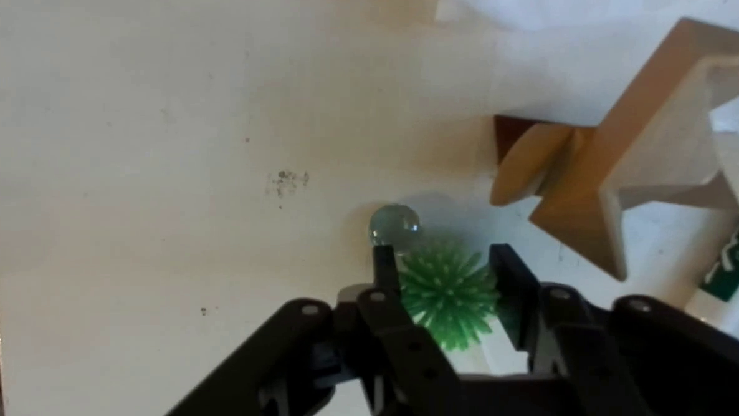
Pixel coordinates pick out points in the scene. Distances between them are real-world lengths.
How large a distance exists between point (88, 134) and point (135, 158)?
0.017m

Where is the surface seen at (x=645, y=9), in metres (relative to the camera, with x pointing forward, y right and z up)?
(0.154, 0.091, 0.066)

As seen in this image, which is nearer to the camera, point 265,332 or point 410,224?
point 265,332

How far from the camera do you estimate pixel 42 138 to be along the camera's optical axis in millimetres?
158

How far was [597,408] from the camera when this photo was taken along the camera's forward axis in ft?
0.253

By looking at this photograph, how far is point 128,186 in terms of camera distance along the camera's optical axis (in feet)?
0.537

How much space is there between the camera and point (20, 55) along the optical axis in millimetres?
151

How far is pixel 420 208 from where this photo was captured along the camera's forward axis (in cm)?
17.0

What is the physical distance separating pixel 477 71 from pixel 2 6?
15.8 cm

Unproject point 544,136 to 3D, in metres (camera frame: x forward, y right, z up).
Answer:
(0.125, 0.047, 0.019)

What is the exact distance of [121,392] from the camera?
18.6 cm

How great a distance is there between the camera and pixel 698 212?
0.174 m

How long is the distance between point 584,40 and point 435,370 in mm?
127

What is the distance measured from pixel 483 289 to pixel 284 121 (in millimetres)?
90

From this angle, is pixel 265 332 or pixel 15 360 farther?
pixel 15 360

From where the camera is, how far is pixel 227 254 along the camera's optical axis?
0.172m

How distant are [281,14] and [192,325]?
121mm

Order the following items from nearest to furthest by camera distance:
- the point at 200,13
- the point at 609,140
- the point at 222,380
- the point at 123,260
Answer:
the point at 222,380
the point at 609,140
the point at 200,13
the point at 123,260

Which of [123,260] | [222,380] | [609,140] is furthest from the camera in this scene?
[123,260]

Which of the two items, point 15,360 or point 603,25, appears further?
point 15,360

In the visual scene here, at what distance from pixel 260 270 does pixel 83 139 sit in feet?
0.252

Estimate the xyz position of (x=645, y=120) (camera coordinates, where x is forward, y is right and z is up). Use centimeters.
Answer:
(10.7, 6.4, 2.0)

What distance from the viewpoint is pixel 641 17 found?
0.510 feet
